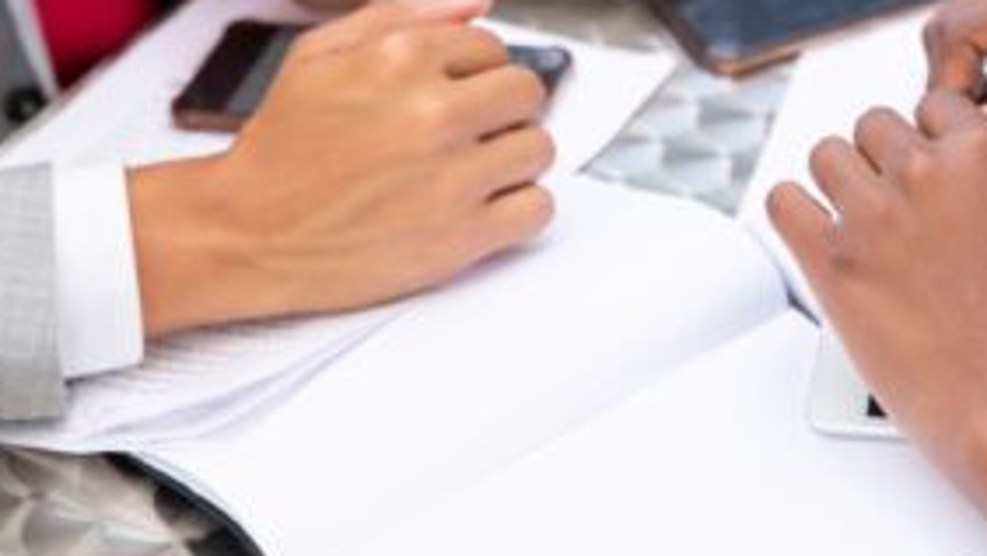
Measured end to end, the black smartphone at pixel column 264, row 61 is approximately 0.150m.
